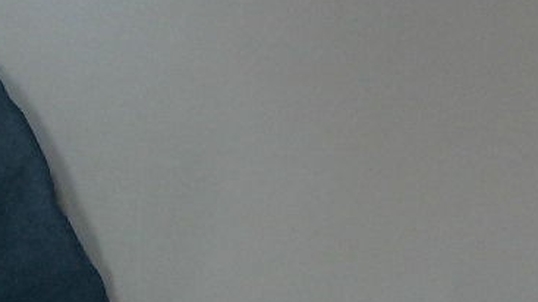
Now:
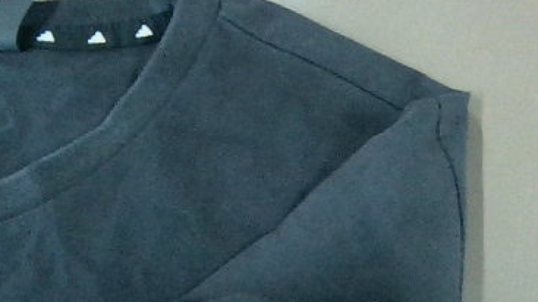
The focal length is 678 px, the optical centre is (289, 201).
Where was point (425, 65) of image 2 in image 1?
out of view
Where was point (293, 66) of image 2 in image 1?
out of view
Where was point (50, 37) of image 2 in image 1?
out of view
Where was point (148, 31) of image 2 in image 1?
out of view
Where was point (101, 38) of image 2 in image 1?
out of view
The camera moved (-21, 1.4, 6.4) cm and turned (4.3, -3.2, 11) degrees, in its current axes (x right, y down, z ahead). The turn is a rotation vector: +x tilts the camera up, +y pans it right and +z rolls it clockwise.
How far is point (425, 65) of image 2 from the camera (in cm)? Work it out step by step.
Match in image 1: out of view, so can't triangulate
Depth by eye: about 26.5 cm
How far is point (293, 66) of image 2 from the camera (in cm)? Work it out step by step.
Match in image 1: out of view, so can't triangulate
Depth by eye: about 25.9 cm
